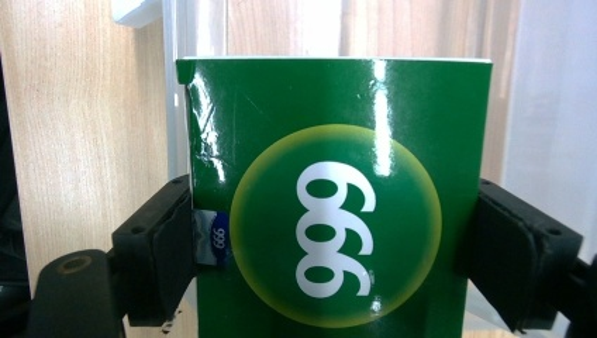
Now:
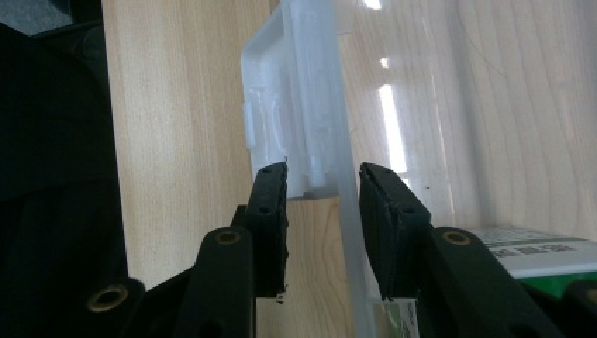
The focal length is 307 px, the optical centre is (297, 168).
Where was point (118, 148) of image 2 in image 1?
out of view
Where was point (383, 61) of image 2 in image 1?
out of view
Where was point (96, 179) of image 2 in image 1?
out of view
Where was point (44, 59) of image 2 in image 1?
out of view
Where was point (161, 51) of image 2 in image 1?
out of view
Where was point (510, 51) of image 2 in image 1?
out of view
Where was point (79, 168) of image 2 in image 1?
out of view
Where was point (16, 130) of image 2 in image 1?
out of view
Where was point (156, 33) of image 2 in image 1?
out of view
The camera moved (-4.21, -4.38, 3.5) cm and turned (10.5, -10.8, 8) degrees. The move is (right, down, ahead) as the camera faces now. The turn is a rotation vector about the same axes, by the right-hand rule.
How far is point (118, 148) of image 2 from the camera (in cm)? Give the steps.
In image 1: out of view, so can't triangulate
Estimated depth ≈ 19.3 cm
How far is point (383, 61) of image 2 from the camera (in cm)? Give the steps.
In image 1: out of view, so can't triangulate
Estimated depth ≈ 18.0 cm
